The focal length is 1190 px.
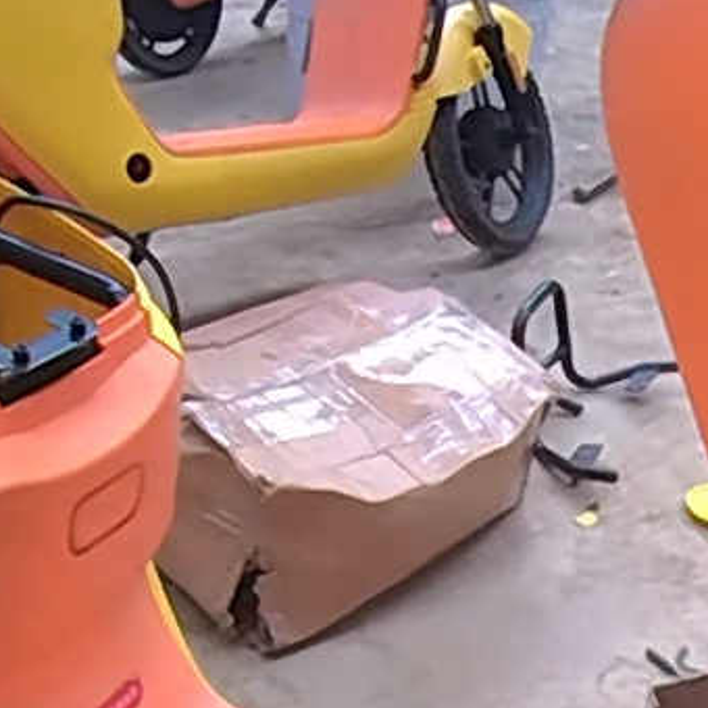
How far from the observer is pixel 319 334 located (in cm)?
133.8

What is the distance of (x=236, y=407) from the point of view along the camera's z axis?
118.8 centimetres

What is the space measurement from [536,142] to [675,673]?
2.962 feet

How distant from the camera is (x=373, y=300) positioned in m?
1.398

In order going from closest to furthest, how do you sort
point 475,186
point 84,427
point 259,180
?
point 84,427 < point 259,180 < point 475,186

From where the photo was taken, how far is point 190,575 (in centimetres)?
116.1

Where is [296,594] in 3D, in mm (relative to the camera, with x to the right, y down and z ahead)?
(-57, 238, 1164)

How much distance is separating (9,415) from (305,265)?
1220mm

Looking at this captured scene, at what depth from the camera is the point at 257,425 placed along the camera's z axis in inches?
46.31

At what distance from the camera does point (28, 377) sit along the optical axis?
60.2cm

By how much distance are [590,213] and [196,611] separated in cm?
109.1

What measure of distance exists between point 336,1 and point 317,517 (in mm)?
749

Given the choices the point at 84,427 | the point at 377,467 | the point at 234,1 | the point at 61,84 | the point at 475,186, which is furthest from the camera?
the point at 234,1

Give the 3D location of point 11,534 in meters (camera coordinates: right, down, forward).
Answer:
(-0.174, 0.091, 0.598)

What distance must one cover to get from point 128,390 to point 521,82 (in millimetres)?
1231

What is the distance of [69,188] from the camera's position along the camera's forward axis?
1446 mm

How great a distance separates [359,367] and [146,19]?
1.034 metres

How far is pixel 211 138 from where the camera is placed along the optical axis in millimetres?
1530

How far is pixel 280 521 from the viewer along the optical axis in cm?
113.7

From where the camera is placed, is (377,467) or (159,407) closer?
(159,407)

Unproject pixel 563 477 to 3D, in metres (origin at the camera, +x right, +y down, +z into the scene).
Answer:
(0.254, 0.151, 1.443)

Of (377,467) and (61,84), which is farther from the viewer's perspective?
(61,84)

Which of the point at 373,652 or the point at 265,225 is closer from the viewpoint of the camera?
the point at 373,652
